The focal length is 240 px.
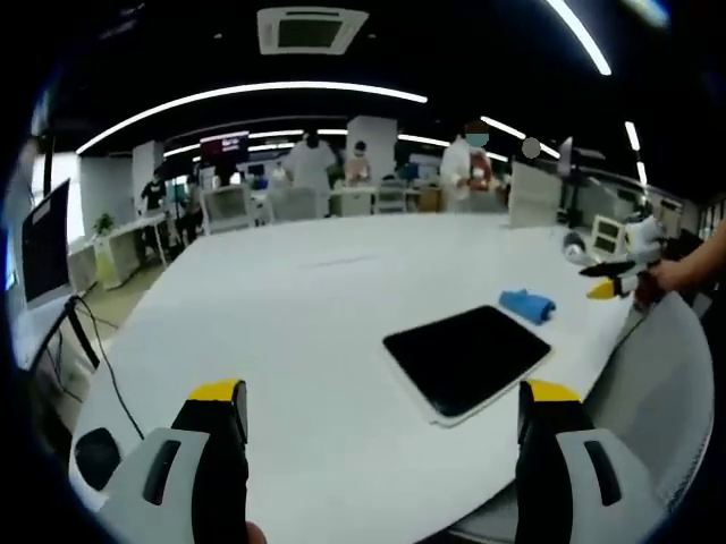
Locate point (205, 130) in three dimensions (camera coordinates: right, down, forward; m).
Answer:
(-3.872, -3.312, 3.657)

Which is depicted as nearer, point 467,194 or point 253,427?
point 253,427

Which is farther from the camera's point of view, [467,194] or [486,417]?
[467,194]

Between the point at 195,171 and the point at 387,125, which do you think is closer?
the point at 195,171

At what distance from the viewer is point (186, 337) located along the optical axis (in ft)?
1.00

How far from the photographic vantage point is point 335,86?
3.04m

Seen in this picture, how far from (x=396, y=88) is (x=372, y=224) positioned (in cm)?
409.1

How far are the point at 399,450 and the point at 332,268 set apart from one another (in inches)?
18.22

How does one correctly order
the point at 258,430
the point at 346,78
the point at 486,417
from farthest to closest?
1. the point at 346,78
2. the point at 486,417
3. the point at 258,430

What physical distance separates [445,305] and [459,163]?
4.985ft

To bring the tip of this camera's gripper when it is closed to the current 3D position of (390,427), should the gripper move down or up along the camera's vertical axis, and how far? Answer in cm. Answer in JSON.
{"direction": "down", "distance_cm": 10.2}

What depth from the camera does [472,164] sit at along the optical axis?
152.1 cm

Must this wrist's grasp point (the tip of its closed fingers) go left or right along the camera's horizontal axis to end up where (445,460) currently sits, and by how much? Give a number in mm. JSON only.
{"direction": "right", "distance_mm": 66}

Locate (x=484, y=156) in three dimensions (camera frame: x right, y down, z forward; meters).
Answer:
(0.814, -0.902, 1.518)

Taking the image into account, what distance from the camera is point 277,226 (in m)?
1.06

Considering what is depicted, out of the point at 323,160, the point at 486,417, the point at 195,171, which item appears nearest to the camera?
the point at 486,417

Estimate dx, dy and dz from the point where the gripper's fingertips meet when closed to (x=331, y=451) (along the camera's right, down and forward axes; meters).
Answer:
(-0.039, 0.113, 0.055)

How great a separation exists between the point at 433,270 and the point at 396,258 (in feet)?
0.38

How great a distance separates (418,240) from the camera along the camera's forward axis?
0.83 m

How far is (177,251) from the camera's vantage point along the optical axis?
298.6 centimetres

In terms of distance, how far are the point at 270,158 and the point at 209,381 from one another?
619.0cm

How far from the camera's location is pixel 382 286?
500 mm

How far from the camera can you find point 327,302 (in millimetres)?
439

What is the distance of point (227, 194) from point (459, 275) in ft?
6.30

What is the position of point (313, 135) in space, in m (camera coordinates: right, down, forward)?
(-0.670, -1.506, 2.185)

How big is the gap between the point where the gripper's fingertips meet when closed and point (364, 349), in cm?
20.3

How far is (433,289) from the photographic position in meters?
0.49
